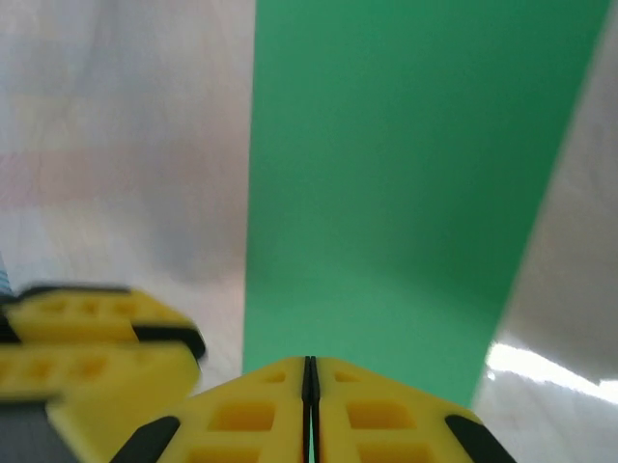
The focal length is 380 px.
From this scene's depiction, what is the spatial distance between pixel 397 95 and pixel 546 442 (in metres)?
0.099

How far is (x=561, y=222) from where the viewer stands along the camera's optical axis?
0.084m

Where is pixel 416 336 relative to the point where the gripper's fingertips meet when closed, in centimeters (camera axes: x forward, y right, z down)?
(2.3, 3.3, -0.3)

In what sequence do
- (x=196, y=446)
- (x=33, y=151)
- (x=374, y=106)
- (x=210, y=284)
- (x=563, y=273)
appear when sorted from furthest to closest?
1. (x=33, y=151)
2. (x=210, y=284)
3. (x=374, y=106)
4. (x=563, y=273)
5. (x=196, y=446)

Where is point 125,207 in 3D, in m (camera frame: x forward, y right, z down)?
(0.231, -0.110, -0.015)

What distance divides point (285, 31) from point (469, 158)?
0.236 ft

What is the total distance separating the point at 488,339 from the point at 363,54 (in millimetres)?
85

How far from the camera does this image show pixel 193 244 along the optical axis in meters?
0.189

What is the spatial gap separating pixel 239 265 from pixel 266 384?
96 millimetres

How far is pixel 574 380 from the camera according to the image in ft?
0.294

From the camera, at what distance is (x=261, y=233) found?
0.153 m

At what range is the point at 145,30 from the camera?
0.567 feet

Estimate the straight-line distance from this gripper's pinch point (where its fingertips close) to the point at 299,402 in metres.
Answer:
0.025

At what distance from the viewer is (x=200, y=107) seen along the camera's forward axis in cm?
15.9

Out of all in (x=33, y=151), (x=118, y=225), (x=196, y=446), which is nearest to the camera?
(x=196, y=446)

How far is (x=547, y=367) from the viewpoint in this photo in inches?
3.66

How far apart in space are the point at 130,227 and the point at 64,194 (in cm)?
11.3

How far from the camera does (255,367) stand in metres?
0.178

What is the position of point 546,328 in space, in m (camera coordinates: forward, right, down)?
(0.091, 0.059, 0.023)

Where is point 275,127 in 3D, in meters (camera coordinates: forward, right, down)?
(0.134, -0.010, -0.037)

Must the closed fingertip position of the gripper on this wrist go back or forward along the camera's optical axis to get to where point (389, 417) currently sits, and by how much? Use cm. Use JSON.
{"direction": "back", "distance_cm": 2.2}

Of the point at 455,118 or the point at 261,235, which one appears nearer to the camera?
the point at 455,118

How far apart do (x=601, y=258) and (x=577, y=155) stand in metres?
0.023

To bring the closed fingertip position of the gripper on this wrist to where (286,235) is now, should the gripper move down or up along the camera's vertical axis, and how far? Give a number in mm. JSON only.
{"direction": "up", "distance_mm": 34}

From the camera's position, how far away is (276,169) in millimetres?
138

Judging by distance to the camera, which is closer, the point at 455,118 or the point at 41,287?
the point at 455,118

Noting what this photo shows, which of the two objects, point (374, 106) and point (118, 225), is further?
point (118, 225)
